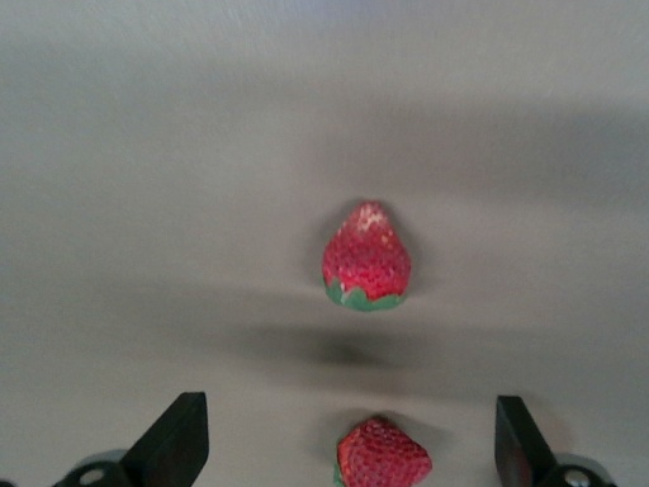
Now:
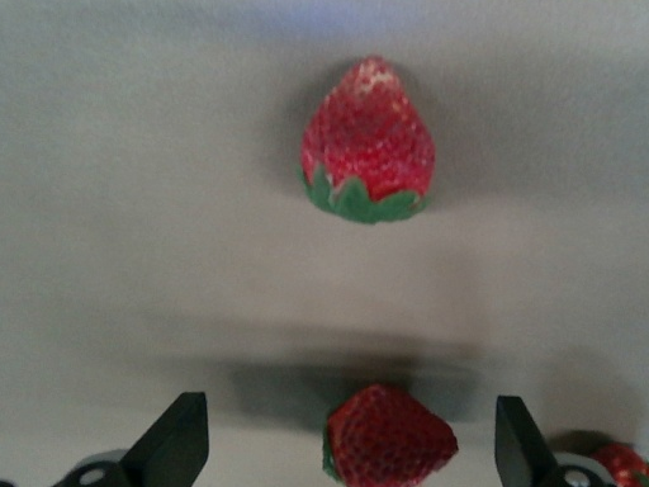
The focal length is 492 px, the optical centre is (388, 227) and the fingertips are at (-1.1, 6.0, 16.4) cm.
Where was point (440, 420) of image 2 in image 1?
[420, 447]
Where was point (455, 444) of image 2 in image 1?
[430, 465]
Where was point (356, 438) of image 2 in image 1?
[357, 460]
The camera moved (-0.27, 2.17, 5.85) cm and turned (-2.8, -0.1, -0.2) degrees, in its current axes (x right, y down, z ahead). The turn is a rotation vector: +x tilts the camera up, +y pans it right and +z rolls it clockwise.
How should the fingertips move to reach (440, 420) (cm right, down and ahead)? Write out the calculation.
In image 1: (420, 447)
Lens distortion: small
Without the rotation = (420, 447) rotated by (2.8, 0.1, 0.2) degrees = (419, 419)
Shift in x = 419 - 440 = -21 px
Pixels from centre = 419 - 388 = 31 px
Depth = (focal length × move right - pixels from centre × move ahead) / shift = (492 × (-0.27) - 31 × 5.85) / (-21) = (-132.84 - 181.35) / (-21) = -314.19 / (-21) = 15.0 cm
Right of the camera = (x - centre x) × depth / focal length = (440 - 388) × 15.0 / 492 = 1.6 cm
Down from the camera = (y - centre y) × depth / focal length = (420 - 227) × 15.0 / 492 = 5.9 cm
From the fingertips = (right, down, depth) - fingertips = (1.6, 5.9, 15.0) - (-1.1, 6.0, 16.4) = (2.7, -0.1, -1.4) cm
Is that point where the fingertips would close? maybe
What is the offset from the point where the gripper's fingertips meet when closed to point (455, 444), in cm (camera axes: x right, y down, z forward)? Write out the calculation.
In image 1: (430, 465)
Lens distortion: small
Without the rotation = (430, 465) rotated by (2.8, 0.1, 0.2) degrees = (429, 436)
Shift in x = 429 - 455 = -26 px
Pixels from centre = 429 - 388 = 41 px
Depth = (focal length × move right - pixels from centre × move ahead) / shift = (492 × (-0.27) - 41 × 5.85) / (-26) = (-132.84 - 239.85) / (-26) = -372.69 / (-26) = 14.3 cm
Right of the camera = (x - centre x) × depth / focal length = (455 - 388) × 14.3 / 492 = 1.9 cm
Down from the camera = (y - centre y) × depth / focal length = (444 - 227) × 14.3 / 492 = 6.3 cm
From the fingertips = (right, down, depth) - fingertips = (1.9, 6.3, 14.3) - (-1.1, 6.0, 16.4) = (3.0, 0.3, -2.1) cm
Is that point where the fingertips would close? maybe
